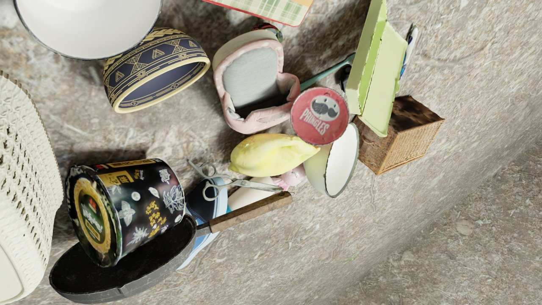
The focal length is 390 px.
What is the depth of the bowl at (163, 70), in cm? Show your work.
Edge pixels: (108, 100), (196, 41)
Actual span across the view ≈ 11.2 cm
Span in pixels = √((196 - 108)² + (100 - 41)²) = 106 px
Distance from the camera = focal length × actual span / span in pixels = 390 × 11.2 / 106 = 41.2 cm
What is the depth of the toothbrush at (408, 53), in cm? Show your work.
Edge pixels: (413, 24), (396, 93)
Actual span across the view ≈ 14.2 cm
Span in pixels = √((413 - 396)² + (93 - 24)²) = 71 px
Distance from the camera = focal length × actual span / span in pixels = 390 × 14.2 / 71 = 78.0 cm
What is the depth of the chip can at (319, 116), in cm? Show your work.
Edge pixels: (290, 117), (348, 117)
Actual span across the view ≈ 8.9 cm
Span in pixels = 348 - 290 = 58 px
Distance from the camera = focal length × actual span / span in pixels = 390 × 8.9 / 58 = 59.8 cm
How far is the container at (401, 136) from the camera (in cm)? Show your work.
Edge pixels: (358, 159), (444, 119)
Actual span across the view ≈ 21.2 cm
Span in pixels = √((444 - 358)² + (159 - 119)²) = 95 px
Distance from the camera = focal length × actual span / span in pixels = 390 × 21.2 / 95 = 87.0 cm
